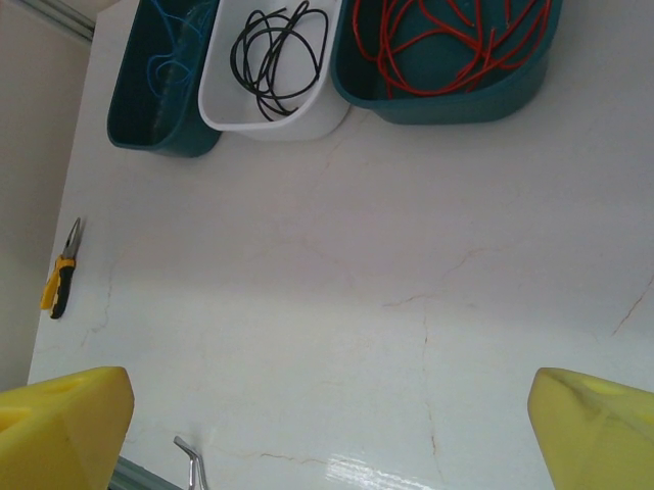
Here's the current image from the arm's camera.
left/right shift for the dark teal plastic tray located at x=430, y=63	right: 87 millimeters
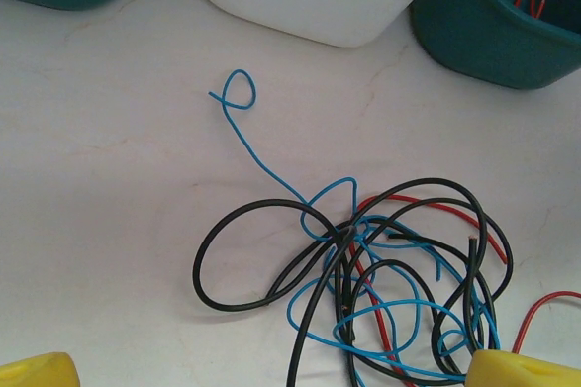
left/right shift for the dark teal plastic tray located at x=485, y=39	right: 147 millimeters
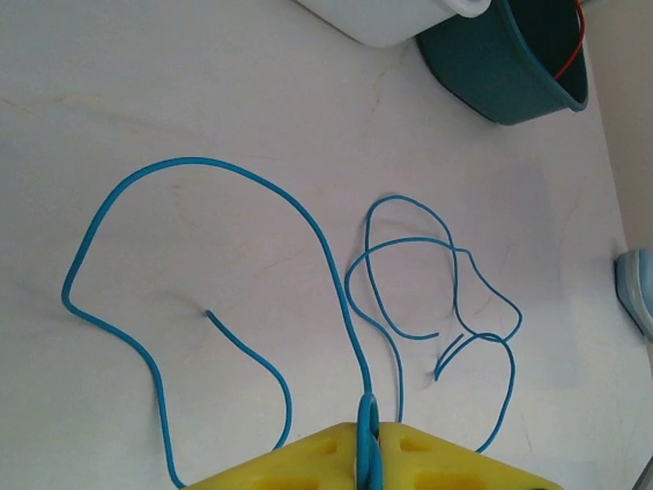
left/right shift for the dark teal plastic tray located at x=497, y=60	right: 82 millimeters
